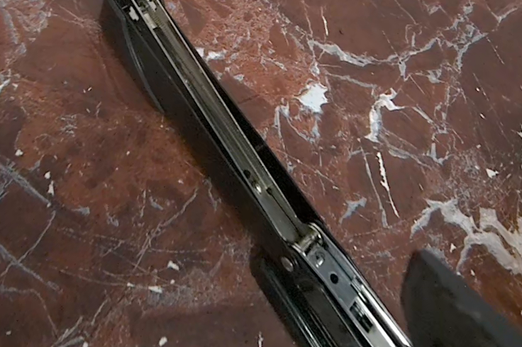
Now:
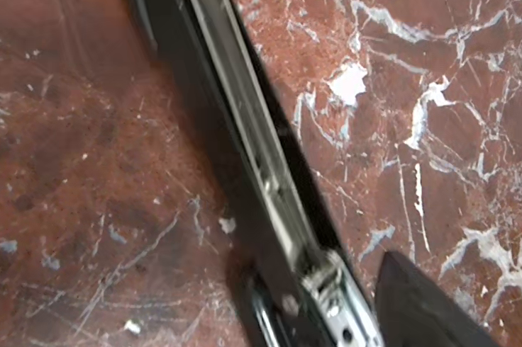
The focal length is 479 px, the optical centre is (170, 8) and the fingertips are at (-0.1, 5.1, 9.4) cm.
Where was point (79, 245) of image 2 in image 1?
[130, 210]
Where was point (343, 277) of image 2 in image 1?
[324, 239]
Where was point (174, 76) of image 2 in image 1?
[174, 118]
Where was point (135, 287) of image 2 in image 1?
[172, 238]
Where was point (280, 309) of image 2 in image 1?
[280, 267]
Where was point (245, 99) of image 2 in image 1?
[228, 130]
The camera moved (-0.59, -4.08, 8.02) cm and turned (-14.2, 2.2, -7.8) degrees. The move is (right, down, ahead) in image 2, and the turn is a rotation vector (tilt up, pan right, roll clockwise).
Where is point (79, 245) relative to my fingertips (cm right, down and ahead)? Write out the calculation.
In image 1: (130, 210)
Lens distortion: small
With the camera's turn undone = (130, 210) rotated by (14.2, -2.2, 7.8) degrees = (97, 74)
Disparity in y = 74 - 245 = -171 px
Pixels from centre = 74 - 8 = 66 px
Depth = (focal length * move down - pixels from centre * move ahead) / disparity = (479 * (-4.08) - 66 * 8.02) / (-171) = (-1954.32 - 529.32) / (-171) = -2483.64 / (-171) = 14.5 cm
Right of the camera ≈ -2.8 cm
Down from the camera ≈ 6.7 cm
From the fingertips = (right, down, depth) - fingertips = (-2.8, 6.7, 14.5) - (-0.1, 5.1, 9.4) = (-2.7, 1.6, 5.1) cm
If I closed now, would that point be between the fingertips? no
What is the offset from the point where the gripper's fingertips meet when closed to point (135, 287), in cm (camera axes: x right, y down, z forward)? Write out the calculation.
In image 1: (172, 238)
Lens distortion: small
With the camera's turn undone = (172, 238) rotated by (14.2, -2.2, 7.8) degrees = (133, 103)
Disparity in y = 103 - 287 = -184 px
Pixels from centre = 103 - 8 = 95 px
Depth = (focal length * move down - pixels from centre * move ahead) / disparity = (479 * (-4.08) - 95 * 8.02) / (-184) = (-1954.32 - 761.9) / (-184) = -2716.22 / (-184) = 14.8 cm
Right of the camera ≈ -1.1 cm
Down from the camera ≈ 8.1 cm
From the fingertips = (right, down, depth) - fingertips = (-1.1, 8.1, 14.8) - (-0.1, 5.1, 9.4) = (-1.0, 3.0, 5.4) cm
If I closed now, would that point be between the fingertips? no
